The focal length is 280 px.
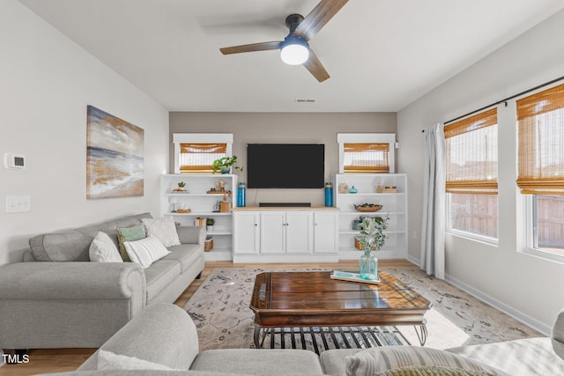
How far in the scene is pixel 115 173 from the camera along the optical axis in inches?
128

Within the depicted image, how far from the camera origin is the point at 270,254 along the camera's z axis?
449 cm

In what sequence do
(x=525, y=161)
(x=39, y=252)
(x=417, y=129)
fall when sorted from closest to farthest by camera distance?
(x=39, y=252) < (x=525, y=161) < (x=417, y=129)

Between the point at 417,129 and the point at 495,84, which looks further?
the point at 417,129

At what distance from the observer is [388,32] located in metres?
2.47

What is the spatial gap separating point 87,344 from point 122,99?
2.80 meters

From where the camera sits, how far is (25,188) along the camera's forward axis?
213cm

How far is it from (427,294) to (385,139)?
110 inches

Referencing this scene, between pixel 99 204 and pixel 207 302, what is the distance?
1.58 meters

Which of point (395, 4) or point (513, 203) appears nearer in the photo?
point (395, 4)

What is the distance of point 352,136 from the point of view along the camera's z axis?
4984mm

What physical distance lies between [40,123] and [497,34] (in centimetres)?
404

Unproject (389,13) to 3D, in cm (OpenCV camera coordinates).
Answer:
(86, -139, 221)

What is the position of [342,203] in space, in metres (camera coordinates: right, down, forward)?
(1.08, 0.28, 4.96)

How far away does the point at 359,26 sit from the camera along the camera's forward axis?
2400mm

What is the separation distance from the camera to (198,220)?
183 inches

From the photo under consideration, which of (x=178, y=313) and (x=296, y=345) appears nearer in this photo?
(x=178, y=313)

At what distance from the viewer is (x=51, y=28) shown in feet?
7.83

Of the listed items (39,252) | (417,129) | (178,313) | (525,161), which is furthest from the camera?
(417,129)

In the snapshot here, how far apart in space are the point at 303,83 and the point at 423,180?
2.26 meters

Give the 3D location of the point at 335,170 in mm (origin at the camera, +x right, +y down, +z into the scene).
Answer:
(970, -321, 5031)

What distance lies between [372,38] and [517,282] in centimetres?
264

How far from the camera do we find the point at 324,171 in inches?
197
